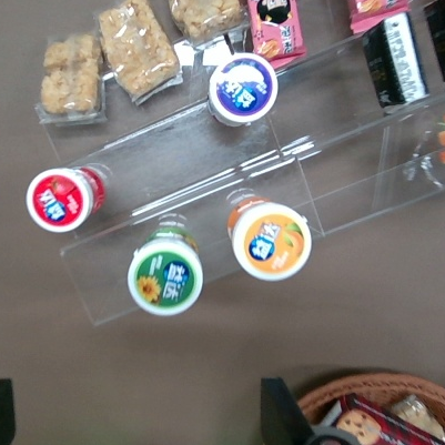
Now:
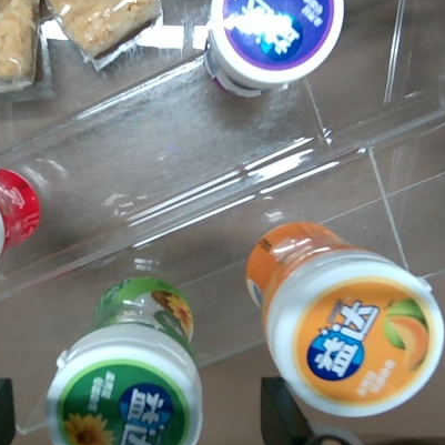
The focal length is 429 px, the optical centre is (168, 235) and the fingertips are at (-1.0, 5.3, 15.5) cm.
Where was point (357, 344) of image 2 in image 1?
[271, 243]
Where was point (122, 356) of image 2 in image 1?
[165, 247]
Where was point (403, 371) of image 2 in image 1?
[292, 257]
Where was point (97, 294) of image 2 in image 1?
[143, 238]
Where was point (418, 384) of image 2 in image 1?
[300, 263]
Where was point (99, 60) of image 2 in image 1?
[139, 99]
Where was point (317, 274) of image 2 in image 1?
[254, 211]
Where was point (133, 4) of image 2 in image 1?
[164, 67]
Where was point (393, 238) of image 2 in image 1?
[312, 209]
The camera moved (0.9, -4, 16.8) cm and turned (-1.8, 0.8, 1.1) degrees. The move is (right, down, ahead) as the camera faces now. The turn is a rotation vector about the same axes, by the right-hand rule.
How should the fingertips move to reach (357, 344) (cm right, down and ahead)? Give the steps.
Same point in image 1: (271, 243)
Lens distortion: small
Corrected for the turn = (271, 243) rotated by (1.8, -0.8, -1.1) degrees = (265, 228)
Shift in y = 228 - 344 = -116 px
Pixels from centre = 228 - 235 = -7 px
Depth = (focal length * move down - pixels from centre * move ahead) / shift = (429 * (-4) - (-7) * 16.8) / (-116) = (-1716 - (-117.6)) / (-116) = -1598.4 / (-116) = 13.8 cm
Right of the camera = (x - centre x) * depth / focal length = (357 - 168) * 13.8 / 429 = 6.1 cm
Down from the camera = (y - centre y) * depth / focal length = (344 - 235) * 13.8 / 429 = 3.5 cm
Offset = (right, down, depth) - fingertips = (6.1, 3.5, 13.8) - (-1.0, 5.3, 15.5) = (7.1, -1.8, -1.7) cm
If I closed now, would that point be between the fingertips? no
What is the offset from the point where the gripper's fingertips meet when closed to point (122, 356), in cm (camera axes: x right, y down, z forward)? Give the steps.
Same point in image 1: (165, 247)
Lens distortion: small
Corrected for the turn = (165, 247) rotated by (1.8, -0.8, -1.1) degrees = (159, 234)
Shift in y = 234 - 356 = -122 px
Pixels from centre = 234 - 235 = -1 px
Depth = (focal length * move down - pixels from centre * move ahead) / shift = (429 * (-4) - (-1) * 16.8) / (-122) = (-1716 - (-16.8)) / (-122) = -1699.2 / (-122) = 13.9 cm
Right of the camera = (x - centre x) * depth / focal length = (122 - 168) * 13.9 / 429 = -1.5 cm
Down from the camera = (y - centre y) * depth / focal length = (356 - 235) * 13.9 / 429 = 3.9 cm
Offset = (right, down, depth) - fingertips = (-1.5, 3.9, 13.9) - (-1.0, 5.3, 15.5) = (-0.5, -1.4, -1.6) cm
If I closed now, would that point be between the fingertips? maybe
